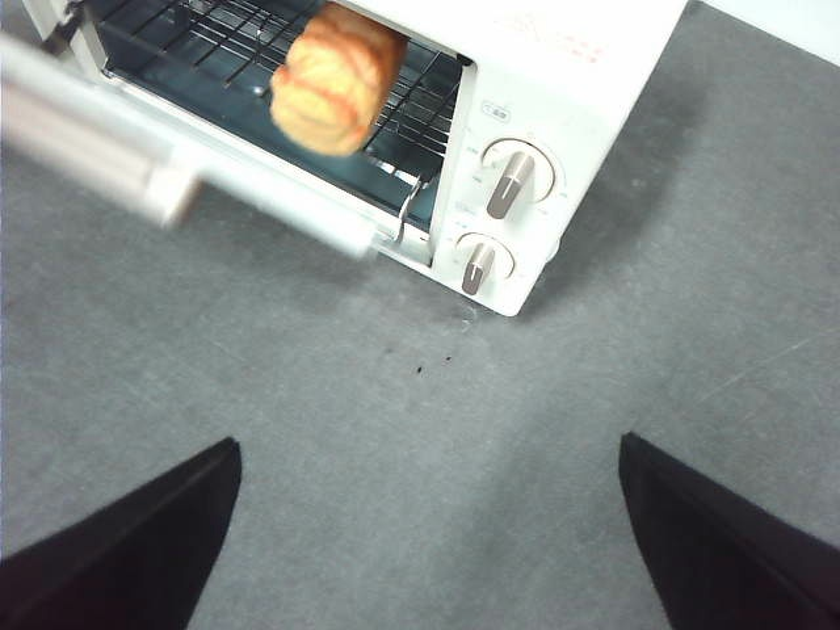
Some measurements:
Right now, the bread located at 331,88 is 0.241 metres from the gripper tips.
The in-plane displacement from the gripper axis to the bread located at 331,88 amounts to 0.052 metres to the left and 0.069 metres up.
